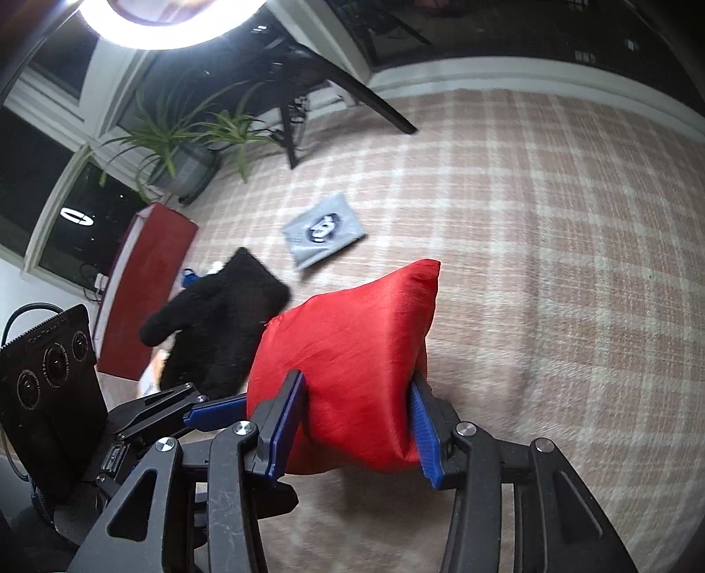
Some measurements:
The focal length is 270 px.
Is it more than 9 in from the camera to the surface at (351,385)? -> No.
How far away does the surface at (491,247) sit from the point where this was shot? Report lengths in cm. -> 18.3
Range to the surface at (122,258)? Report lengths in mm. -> 437
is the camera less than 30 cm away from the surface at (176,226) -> No.
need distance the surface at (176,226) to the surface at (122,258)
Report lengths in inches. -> 8.3
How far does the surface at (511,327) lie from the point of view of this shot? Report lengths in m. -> 0.161
